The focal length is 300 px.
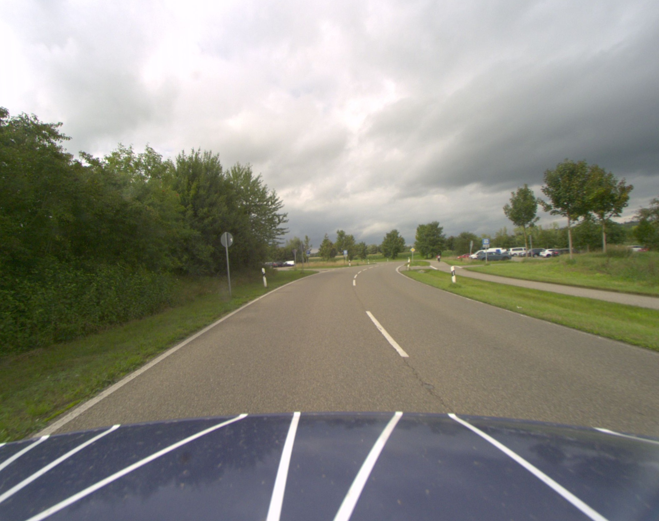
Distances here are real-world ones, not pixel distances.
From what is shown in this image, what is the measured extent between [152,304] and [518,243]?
9459cm

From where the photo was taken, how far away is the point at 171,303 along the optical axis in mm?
9873

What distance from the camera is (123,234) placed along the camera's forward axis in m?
9.45

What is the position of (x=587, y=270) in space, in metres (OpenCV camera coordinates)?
(15.27, 0.64, 20.00)

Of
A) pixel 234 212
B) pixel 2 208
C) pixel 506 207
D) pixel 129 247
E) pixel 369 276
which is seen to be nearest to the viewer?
pixel 2 208

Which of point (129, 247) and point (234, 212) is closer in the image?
point (129, 247)

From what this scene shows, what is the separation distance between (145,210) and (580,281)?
20.4m

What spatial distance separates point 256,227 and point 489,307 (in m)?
17.3

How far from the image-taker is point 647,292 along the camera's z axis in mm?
12927

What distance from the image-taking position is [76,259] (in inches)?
356

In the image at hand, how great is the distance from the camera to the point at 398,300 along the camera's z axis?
11.8 meters

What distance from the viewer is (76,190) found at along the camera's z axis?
633 centimetres

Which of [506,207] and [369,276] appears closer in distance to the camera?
[369,276]

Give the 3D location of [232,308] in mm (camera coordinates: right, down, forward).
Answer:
(-3278, 1603, 9682)

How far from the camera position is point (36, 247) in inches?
302

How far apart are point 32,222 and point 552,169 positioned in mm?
27949

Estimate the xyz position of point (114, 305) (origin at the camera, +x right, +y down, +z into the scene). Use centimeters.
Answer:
(-542, 112, 698)

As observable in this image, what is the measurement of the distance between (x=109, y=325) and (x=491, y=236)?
34475 millimetres

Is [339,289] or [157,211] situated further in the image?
[339,289]

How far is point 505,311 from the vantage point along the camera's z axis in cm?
930

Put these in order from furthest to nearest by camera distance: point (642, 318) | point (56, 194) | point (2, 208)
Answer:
point (642, 318)
point (56, 194)
point (2, 208)

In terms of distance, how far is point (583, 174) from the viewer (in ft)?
70.7

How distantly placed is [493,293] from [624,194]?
20.9m
